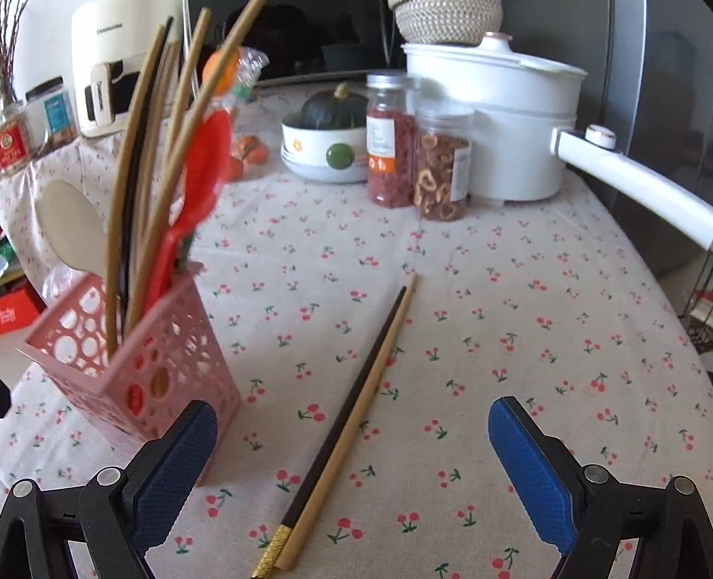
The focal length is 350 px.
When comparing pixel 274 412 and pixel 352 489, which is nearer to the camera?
pixel 352 489

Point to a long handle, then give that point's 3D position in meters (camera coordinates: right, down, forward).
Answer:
[641, 183], at (0.270, -0.103, 0.245)

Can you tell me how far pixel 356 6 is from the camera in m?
0.465

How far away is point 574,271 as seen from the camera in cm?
29.4

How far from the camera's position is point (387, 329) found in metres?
0.250

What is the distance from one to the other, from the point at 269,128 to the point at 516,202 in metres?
0.348

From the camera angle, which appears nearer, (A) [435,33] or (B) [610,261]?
(B) [610,261]

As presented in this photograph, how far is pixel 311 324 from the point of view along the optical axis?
0.845 feet

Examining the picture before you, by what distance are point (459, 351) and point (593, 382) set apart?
0.102 metres

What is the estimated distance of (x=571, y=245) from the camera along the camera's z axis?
1.077ft

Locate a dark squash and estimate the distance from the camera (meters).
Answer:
(332, 111), 0.406 meters

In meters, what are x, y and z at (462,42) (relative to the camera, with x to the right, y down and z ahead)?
(0.149, -0.349, 0.395)

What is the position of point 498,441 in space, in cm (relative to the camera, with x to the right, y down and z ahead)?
(4.0, 4.2, 8.7)

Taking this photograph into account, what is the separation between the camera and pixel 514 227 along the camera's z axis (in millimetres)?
354

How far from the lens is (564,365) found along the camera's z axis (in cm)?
21.5

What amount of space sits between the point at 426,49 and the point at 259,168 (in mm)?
297

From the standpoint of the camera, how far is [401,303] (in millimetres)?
264

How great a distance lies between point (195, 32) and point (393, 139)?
250mm

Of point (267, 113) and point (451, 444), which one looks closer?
point (451, 444)
